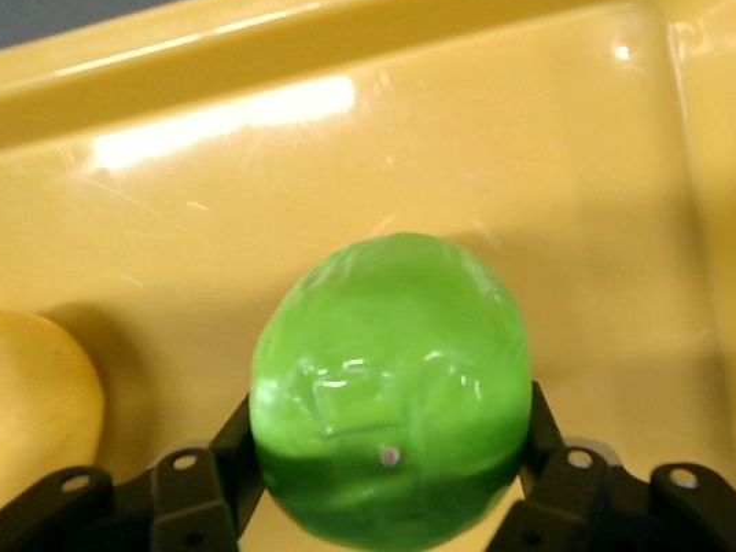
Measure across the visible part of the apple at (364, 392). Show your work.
Real size ≈ 6.8 cm
Edge pixels: (250, 392), (532, 392)
Size in the image = 532 - 250 = 282 px
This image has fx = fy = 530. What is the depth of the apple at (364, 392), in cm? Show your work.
Depth = focal length * real size / size in the image = 530 * 6.8 / 282 = 12.8 cm
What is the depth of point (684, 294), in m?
0.179
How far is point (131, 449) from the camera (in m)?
0.206
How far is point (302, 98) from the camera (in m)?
0.186
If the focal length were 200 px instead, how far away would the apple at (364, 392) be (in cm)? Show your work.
Depth = focal length * real size / size in the image = 200 * 6.8 / 282 = 4.8 cm
